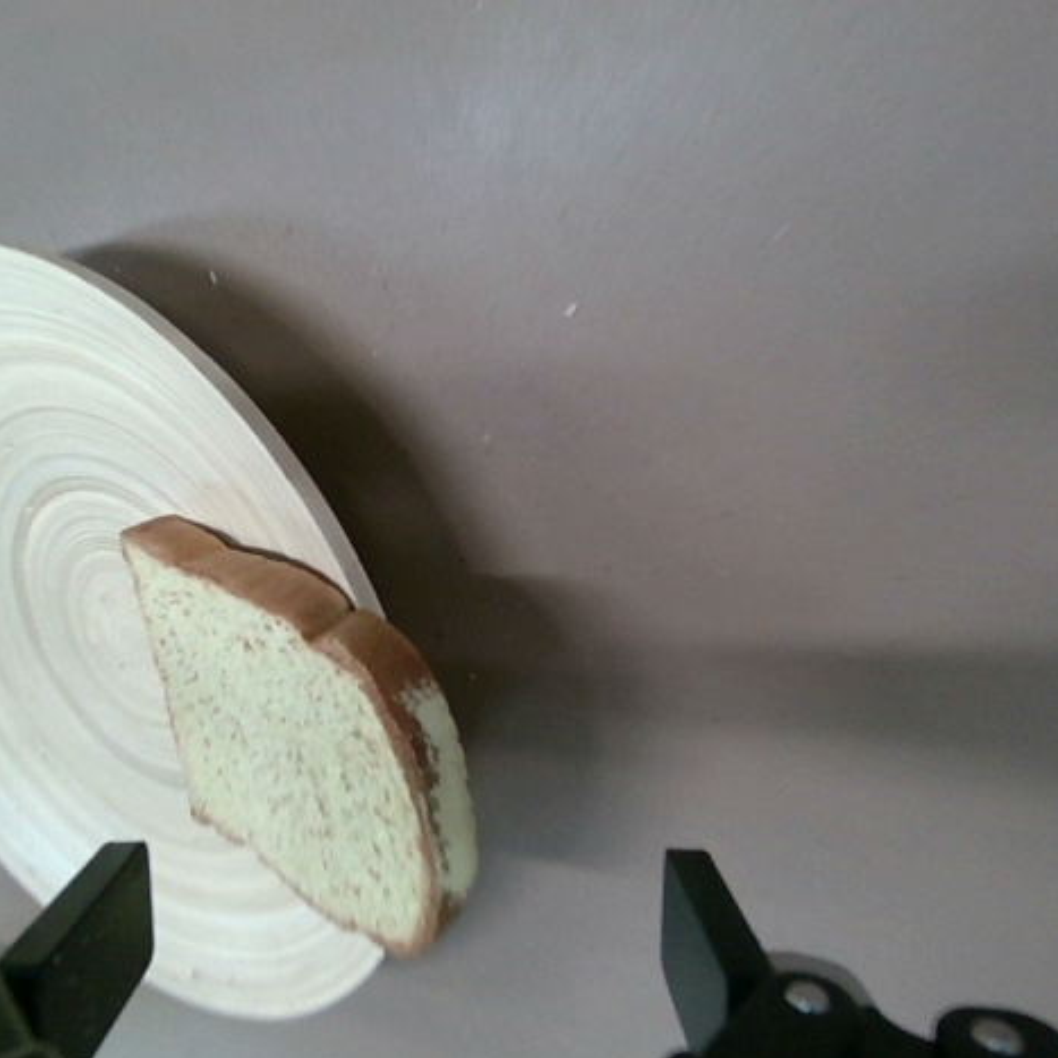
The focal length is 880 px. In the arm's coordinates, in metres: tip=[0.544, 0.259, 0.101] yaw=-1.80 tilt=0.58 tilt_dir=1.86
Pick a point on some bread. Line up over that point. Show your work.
Bread: pixel (322, 760)
Where the gripper would land: (612, 633)
Offset right in the picture ≈ -0.060 m
Offset up in the picture ≈ -0.027 m
Picture right, in the arm's axes = (cos(yaw), sin(yaw)) = (cos(-1.80), sin(-1.80)) = (-0.227, -0.974)
Picture up, in the arm's axes = (-sin(yaw), cos(yaw)) = (0.974, -0.227)
Move = offset right · picture right + offset up · picture up = -0.060 · (-0.227, -0.974) + (-0.027) · (0.974, -0.227) = (-0.013, 0.065) m
New position = tip + move = (0.544, 0.259) + (-0.013, 0.065) = (0.531, 0.324) m
Distance to move = √((-0.013)² + 0.065²) = 0.066 m
Already lined up (within 0.02 m)? 0.066 ≥ 0.02, so no
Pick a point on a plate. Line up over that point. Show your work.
Plate: pixel (16, 413)
Where the gripper would land: (612, 633)
Offset right in the picture ≈ -0.217 m
Offset up in the picture ≈ 0.045 m
Picture right, in the arm's axes = (cos(yaw), sin(yaw)) = (cos(-1.80), sin(-1.80)) = (-0.227, -0.974)
Picture up, in the arm's axes = (-sin(yaw), cos(yaw)) = (0.974, -0.227)
Move = offset right · picture right + offset up · picture up = -0.217 · (-0.227, -0.974) + 0.045 · (0.974, -0.227) = (0.093, 0.201) m
New position = tip + move = (0.544, 0.259) + (0.093, 0.201) = (0.637, 0.460) m
Distance to move = √(0.093² + 0.201²) = 0.221 m
Already lined up (within 0.02 m)? 0.221 ≥ 0.02, so no
